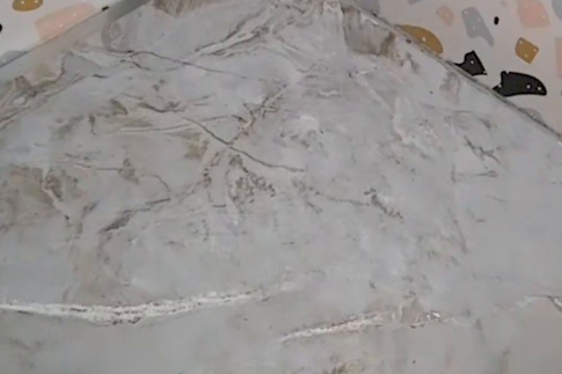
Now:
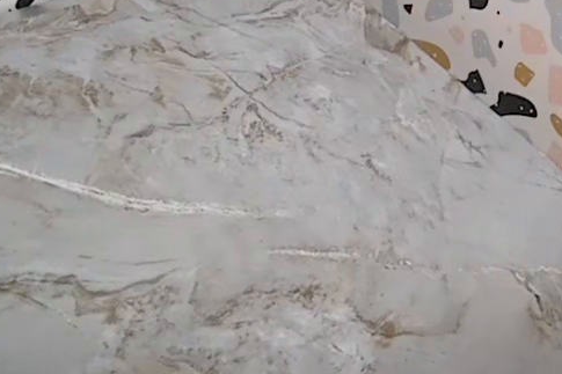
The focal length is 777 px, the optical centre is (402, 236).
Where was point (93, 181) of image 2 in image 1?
[72, 296]
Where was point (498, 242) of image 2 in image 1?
[530, 265]
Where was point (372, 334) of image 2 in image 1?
out of view
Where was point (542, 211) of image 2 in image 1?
out of view
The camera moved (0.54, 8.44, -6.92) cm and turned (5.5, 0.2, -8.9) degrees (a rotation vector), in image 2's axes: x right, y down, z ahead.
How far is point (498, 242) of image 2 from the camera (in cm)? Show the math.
Same point in image 1: (530, 265)
Lens distortion: small
Corrected for the turn = (530, 265) rotated by (-5.5, -0.2, 8.9) degrees = (517, 359)
Disparity in y = 359 - 242 = 117 px
Pixels from centre = 359 - 236 = 123 px
Depth = (focal length * move down - pixels from centre * move ahead) / disparity = (777 * 8.44 - 123 * (-6.92)) / 117 = (6557.88 - (-851.16)) / 117 = 7409.04 / 117 = 63.3 cm
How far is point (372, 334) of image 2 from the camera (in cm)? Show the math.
Same point in image 1: out of view, so can't triangulate
Depth by eye ~ 53.7 cm
